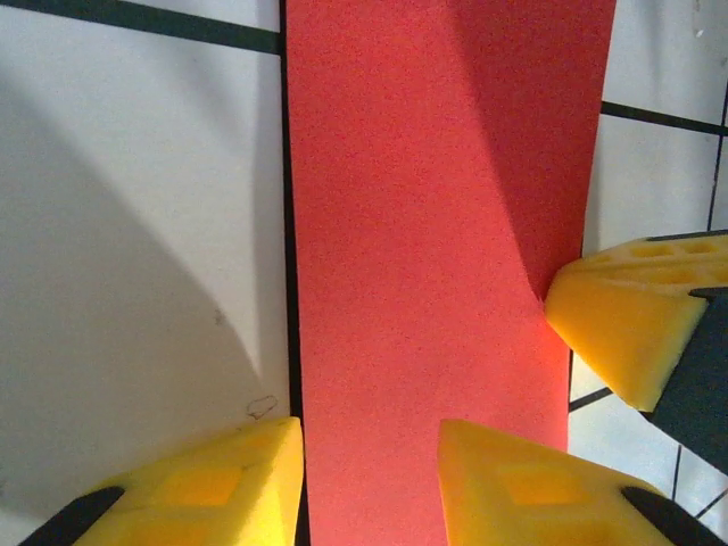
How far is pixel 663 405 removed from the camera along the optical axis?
111 millimetres

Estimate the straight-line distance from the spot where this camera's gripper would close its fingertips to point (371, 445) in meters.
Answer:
0.016

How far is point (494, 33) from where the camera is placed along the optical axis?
11.0 cm

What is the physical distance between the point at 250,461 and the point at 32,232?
4.8 cm

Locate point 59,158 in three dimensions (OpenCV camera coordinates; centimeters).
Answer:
(-4.5, -1.8, 6.7)

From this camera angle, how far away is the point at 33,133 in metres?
0.065

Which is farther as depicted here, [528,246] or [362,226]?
[528,246]

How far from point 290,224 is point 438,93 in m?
0.047

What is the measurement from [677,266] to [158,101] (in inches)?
5.06

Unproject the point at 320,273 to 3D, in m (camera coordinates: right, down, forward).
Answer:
(-0.009, 0.000, 0.094)

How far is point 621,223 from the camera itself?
157 millimetres

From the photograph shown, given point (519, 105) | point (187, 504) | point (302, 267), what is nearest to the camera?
point (187, 504)

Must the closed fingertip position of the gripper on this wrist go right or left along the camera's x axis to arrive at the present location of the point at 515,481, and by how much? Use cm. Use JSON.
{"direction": "right", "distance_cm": 2.3}

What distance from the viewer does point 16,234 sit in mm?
66

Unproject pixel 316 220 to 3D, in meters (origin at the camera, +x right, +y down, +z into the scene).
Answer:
(-0.009, -0.011, 0.092)

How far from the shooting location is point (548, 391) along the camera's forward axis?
0.145 metres

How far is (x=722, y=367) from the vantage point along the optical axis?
0.103m

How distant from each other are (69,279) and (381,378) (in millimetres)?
67

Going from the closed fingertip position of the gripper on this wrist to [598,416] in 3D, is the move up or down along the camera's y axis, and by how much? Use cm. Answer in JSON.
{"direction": "down", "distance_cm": 1.9}

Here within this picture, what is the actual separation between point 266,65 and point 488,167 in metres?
0.061

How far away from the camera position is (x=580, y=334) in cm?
12.6

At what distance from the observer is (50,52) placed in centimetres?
6.5

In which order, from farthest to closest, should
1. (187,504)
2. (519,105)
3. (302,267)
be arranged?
(519,105) → (302,267) → (187,504)

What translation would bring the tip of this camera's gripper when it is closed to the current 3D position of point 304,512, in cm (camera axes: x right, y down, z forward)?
(-1.4, 1.9, 0.7)

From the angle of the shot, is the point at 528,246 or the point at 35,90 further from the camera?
the point at 528,246

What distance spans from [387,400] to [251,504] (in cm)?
5.3
